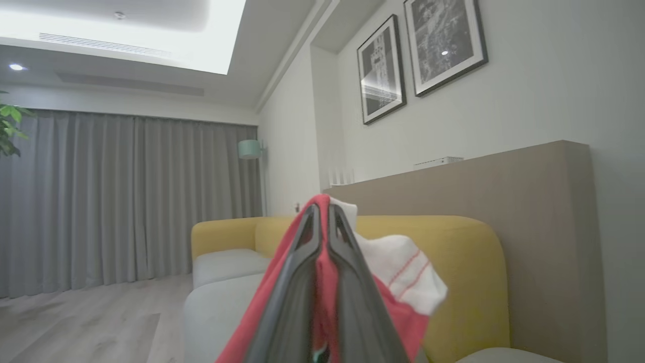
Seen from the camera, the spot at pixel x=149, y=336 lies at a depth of 147.9 centimetres.
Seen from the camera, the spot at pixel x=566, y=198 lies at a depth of 68.9 centimetres.
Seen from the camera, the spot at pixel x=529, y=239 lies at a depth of 77.0 centimetres.
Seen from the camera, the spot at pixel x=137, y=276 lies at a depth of 285.5 centimetres.
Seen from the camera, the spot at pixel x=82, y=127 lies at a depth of 274.1 centimetres.
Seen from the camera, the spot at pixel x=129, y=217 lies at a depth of 287.5 centimetres.
